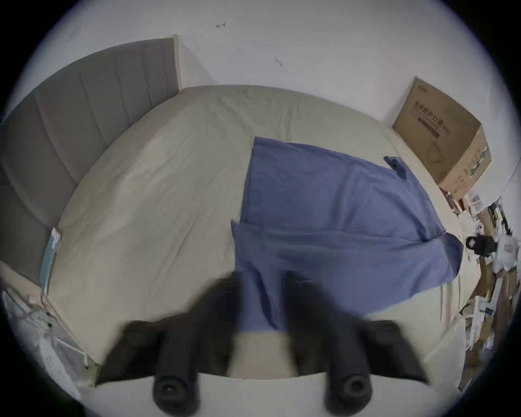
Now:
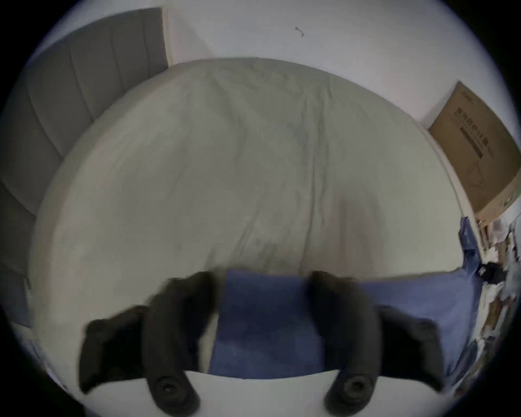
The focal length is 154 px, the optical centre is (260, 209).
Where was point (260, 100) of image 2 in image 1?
[259, 118]
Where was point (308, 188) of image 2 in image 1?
[284, 151]
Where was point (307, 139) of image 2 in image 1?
[284, 135]
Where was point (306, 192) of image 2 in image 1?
[283, 152]
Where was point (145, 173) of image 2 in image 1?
[210, 146]
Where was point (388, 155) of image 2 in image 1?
[331, 141]
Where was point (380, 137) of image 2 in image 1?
[328, 133]
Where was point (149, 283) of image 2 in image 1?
[223, 178]
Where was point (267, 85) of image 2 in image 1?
[262, 109]
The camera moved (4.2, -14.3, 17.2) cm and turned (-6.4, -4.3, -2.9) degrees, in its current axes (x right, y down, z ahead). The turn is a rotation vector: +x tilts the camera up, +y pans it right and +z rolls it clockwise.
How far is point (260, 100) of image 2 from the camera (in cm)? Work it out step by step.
In image 1: (259, 118)
Lens distortion: too large to triangulate
Depth ≈ 20.9 cm
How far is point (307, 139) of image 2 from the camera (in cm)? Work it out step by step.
In image 1: (284, 135)
Lens distortion: too large to triangulate
Depth ≈ 16.7 cm
